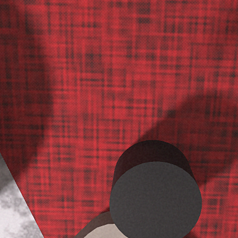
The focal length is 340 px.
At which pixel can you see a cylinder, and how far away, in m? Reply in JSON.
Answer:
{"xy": [154, 193], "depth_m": 0.203}

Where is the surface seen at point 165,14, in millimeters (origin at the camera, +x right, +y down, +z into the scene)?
(30, -67, 221)

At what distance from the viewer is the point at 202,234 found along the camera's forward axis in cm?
25.6

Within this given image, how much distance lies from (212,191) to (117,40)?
0.13 metres

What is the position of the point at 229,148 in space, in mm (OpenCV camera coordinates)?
(78, 21, 239)

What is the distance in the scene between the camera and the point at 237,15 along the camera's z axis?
0.717 feet

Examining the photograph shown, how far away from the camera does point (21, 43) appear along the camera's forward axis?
230 mm

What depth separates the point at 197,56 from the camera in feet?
0.74

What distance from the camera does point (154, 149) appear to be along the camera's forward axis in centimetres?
22.1

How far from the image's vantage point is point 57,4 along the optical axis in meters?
0.22

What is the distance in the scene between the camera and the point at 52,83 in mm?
235

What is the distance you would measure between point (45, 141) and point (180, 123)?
0.10m

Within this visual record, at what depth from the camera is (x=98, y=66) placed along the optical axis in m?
0.23

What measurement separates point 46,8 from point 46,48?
25 millimetres
